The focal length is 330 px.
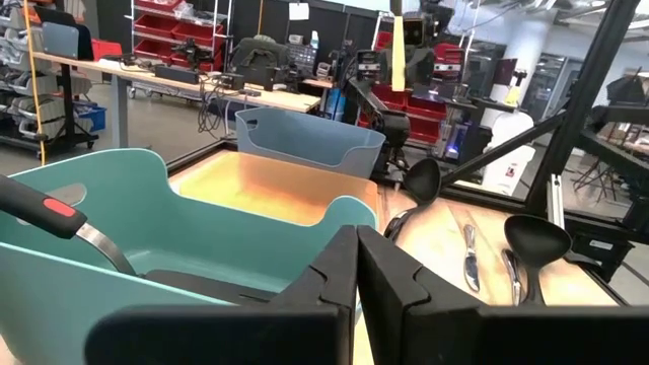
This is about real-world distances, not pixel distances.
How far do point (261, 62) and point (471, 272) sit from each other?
2.698 meters

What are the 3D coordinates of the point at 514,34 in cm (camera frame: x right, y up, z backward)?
(212.0, 170.5, -367.8)

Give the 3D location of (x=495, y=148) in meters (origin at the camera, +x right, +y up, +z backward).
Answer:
(0.373, 0.082, -0.725)

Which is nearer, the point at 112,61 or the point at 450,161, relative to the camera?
the point at 112,61

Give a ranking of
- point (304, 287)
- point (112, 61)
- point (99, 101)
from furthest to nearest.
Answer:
point (99, 101)
point (112, 61)
point (304, 287)

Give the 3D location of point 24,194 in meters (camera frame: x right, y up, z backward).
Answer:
(-0.214, -0.006, -0.229)

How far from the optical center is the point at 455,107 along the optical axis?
137.88 inches

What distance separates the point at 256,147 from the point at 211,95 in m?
1.789

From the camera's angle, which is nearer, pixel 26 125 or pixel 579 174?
pixel 26 125

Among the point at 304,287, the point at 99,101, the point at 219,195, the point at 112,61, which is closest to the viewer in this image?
the point at 304,287

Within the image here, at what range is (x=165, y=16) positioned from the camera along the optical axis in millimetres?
3481

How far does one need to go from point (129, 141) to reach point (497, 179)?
3674mm

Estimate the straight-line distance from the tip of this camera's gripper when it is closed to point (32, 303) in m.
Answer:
0.212

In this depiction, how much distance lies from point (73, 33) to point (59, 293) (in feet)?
8.517

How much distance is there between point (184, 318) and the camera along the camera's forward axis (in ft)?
0.114

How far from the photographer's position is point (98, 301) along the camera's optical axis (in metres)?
0.183

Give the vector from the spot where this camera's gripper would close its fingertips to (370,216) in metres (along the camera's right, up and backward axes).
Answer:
(0.029, -0.009, -0.191)

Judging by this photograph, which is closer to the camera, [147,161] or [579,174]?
[147,161]

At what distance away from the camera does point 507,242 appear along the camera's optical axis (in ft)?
1.939

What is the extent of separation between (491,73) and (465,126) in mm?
661

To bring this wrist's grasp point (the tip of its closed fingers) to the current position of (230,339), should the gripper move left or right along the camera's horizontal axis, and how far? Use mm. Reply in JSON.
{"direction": "left", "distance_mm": 21}

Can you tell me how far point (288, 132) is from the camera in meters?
0.709

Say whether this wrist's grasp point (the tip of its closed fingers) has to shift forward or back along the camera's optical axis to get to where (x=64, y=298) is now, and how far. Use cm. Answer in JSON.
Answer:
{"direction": "forward", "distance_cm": 8.0}

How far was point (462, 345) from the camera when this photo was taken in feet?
0.128

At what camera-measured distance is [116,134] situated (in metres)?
2.675

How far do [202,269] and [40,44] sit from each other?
2.647 metres

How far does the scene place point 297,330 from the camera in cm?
3.5
